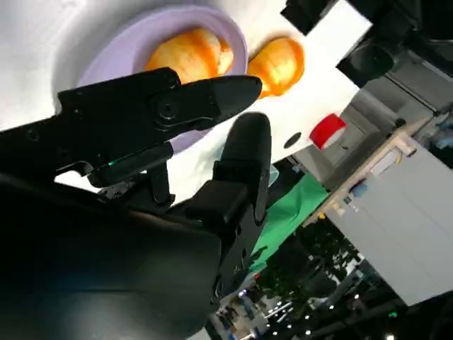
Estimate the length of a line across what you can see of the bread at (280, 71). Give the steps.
Real size: about 7.4 cm
Edge pixels: (266, 41), (289, 89)
Size in pixels = sqrt((289 - 266)^2 + (89 - 41)^2) = 53 px
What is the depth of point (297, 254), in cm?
235.1
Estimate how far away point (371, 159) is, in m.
1.902
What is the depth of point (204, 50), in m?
0.259
